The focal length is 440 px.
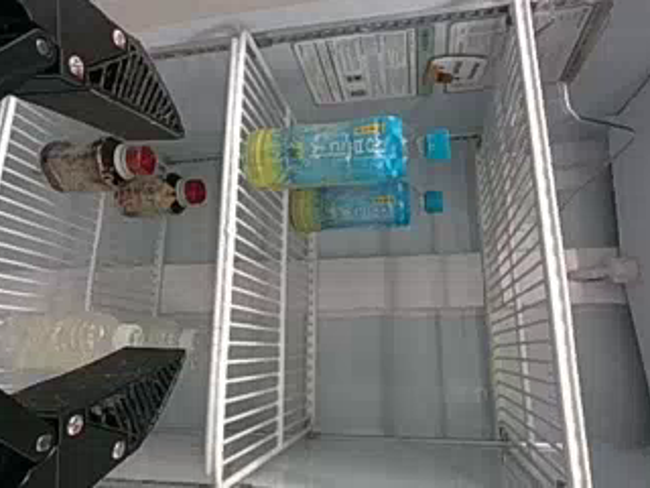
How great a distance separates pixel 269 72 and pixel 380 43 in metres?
0.137

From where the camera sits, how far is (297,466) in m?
0.477

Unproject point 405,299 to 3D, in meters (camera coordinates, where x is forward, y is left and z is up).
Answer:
(0.689, -0.126, -0.087)

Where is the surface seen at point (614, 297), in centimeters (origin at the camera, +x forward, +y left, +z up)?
(62.0, -41.6, -7.8)

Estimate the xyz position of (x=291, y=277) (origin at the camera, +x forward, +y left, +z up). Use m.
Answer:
(0.694, 0.052, -0.052)

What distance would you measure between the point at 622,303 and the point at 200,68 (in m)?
0.658

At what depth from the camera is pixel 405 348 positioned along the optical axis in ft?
2.243

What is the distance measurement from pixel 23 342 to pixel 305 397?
382 mm

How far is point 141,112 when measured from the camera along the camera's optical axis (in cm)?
14.7

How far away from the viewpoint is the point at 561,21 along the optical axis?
0.461 metres

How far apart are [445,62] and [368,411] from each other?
1.654ft

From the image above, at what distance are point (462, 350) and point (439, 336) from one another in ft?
0.127

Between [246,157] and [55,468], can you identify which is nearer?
[55,468]

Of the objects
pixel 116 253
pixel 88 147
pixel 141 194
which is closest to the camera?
pixel 88 147

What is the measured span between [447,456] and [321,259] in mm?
351

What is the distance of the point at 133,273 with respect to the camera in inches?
31.46

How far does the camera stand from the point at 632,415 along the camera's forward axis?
589 mm

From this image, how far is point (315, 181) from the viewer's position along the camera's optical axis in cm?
45.0

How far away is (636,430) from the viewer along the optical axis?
583 mm

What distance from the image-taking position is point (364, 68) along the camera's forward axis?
544 mm

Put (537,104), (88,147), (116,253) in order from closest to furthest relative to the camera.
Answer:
1. (537,104)
2. (88,147)
3. (116,253)

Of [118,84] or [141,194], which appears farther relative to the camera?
[141,194]

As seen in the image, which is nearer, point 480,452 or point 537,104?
point 537,104
